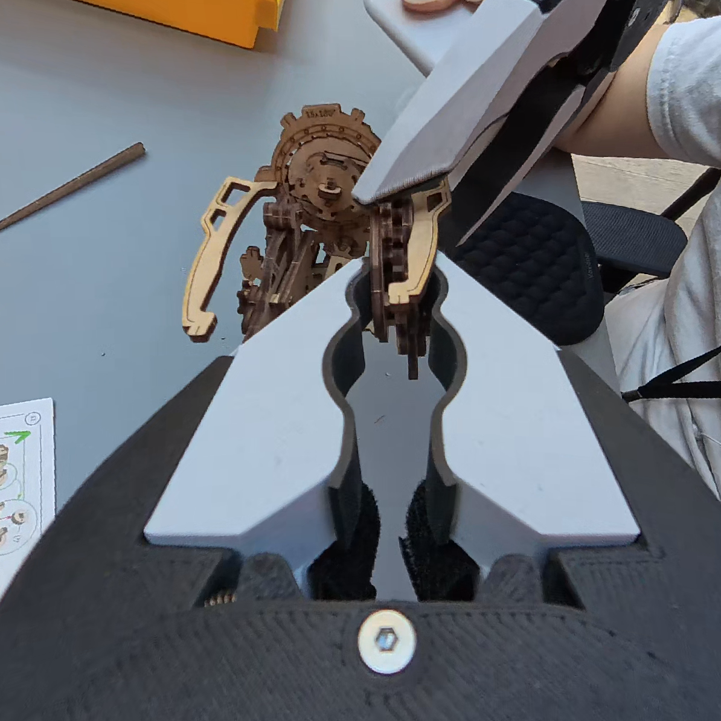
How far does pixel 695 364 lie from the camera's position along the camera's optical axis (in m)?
0.328

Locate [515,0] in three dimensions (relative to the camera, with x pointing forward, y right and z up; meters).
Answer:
(0.109, 0.039, 0.091)

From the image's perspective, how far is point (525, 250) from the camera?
352 mm

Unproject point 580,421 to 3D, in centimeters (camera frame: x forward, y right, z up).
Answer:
(7.9, 3.7, -0.9)

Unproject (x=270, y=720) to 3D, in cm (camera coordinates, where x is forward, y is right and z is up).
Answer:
(5.0, -0.8, -3.2)

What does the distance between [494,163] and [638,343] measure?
312 mm

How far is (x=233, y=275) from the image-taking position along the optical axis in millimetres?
312

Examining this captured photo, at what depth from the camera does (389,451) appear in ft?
0.972

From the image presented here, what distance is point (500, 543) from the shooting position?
69 millimetres

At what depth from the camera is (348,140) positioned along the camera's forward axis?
0.493 feet

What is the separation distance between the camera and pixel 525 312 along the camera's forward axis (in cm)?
32.9

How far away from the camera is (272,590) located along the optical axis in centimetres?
6.3

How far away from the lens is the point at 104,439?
0.267 metres
